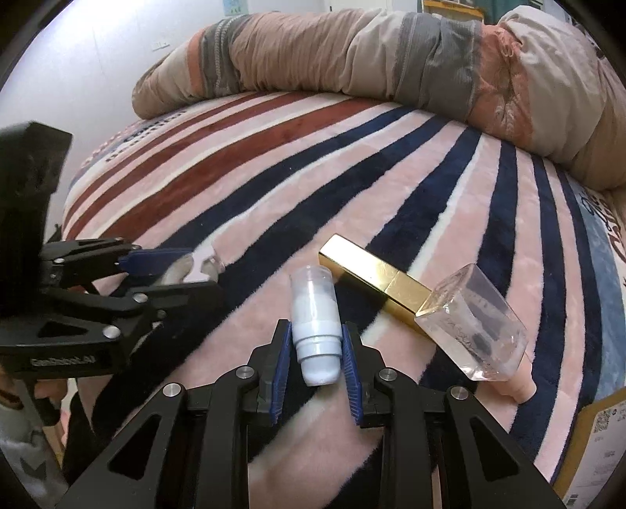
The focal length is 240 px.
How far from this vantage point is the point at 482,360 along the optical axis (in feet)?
0.271

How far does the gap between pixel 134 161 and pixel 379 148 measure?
16.86 inches

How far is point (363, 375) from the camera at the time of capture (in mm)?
81

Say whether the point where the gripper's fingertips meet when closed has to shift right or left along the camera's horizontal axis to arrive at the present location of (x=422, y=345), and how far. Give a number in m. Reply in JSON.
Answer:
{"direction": "right", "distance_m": 0.058}

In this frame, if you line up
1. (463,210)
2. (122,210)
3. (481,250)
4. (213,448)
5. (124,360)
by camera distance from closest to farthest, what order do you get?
(213,448) < (124,360) < (481,250) < (463,210) < (122,210)

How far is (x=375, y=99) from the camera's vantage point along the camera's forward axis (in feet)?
1.335

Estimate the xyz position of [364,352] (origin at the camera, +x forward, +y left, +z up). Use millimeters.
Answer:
(95, -22, -36)

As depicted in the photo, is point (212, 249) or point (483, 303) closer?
point (483, 303)

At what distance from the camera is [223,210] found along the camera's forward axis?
19.7 centimetres

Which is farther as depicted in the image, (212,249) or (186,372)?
(212,249)

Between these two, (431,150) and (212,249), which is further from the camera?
(431,150)

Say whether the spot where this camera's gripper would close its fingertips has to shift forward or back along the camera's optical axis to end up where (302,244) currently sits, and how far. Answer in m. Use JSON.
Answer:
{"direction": "forward", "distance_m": 0.035}

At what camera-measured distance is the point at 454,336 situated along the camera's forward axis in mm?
87

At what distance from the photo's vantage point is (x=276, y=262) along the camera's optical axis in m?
0.157

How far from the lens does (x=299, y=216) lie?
0.182m

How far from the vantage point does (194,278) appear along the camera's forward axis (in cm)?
13.8

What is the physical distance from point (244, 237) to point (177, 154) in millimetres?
255

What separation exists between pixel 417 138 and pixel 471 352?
0.302 meters

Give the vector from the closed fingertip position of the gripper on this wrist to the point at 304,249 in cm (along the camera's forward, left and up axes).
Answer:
(3.3, 0.7, 4.9)

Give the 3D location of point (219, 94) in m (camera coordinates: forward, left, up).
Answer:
(0.556, 0.287, 0.531)

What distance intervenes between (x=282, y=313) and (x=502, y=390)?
5.28 inches

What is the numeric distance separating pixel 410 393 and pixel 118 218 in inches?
12.56

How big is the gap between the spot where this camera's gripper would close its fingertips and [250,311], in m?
0.040

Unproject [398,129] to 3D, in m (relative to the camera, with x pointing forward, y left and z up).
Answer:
(0.302, -0.127, 0.206)

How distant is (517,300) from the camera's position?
12.0cm

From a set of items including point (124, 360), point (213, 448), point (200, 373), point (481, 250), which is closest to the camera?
point (213, 448)

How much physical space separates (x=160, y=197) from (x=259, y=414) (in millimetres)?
258
